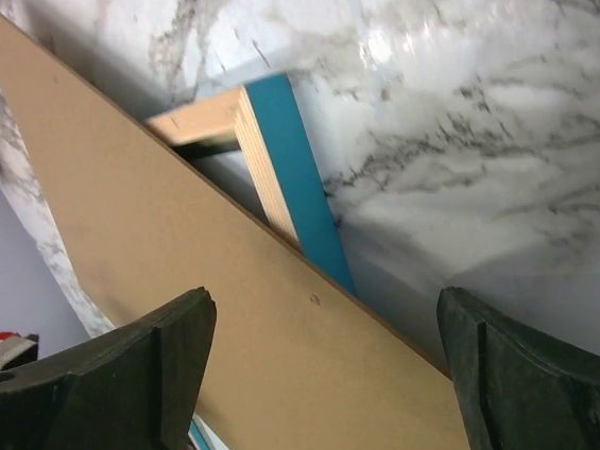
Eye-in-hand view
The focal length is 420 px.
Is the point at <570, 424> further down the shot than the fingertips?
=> yes
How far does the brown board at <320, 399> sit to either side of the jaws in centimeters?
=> 0.5 cm left
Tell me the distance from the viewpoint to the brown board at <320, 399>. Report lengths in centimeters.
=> 20.3 cm
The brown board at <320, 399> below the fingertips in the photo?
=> yes
